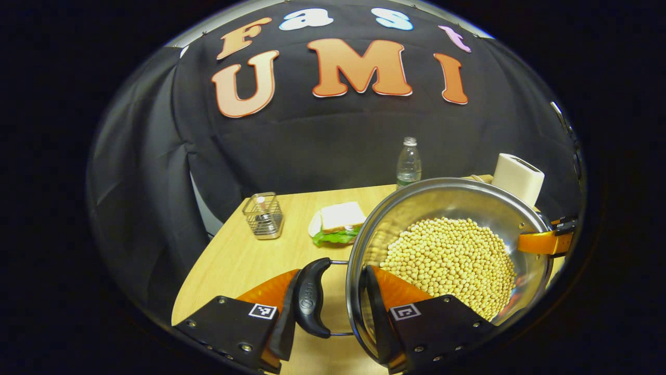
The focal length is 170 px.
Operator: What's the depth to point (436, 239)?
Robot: Approx. 17.3 centimeters.
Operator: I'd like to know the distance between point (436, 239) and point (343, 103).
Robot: Approx. 49.2 centimeters.
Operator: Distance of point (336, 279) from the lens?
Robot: Approx. 18.5 centimeters.
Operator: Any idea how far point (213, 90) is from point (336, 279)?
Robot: Approx. 69.7 centimeters.
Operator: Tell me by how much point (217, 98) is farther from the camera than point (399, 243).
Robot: Approx. 21.4 centimeters.
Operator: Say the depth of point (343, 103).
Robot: Approx. 46.4 centimeters.
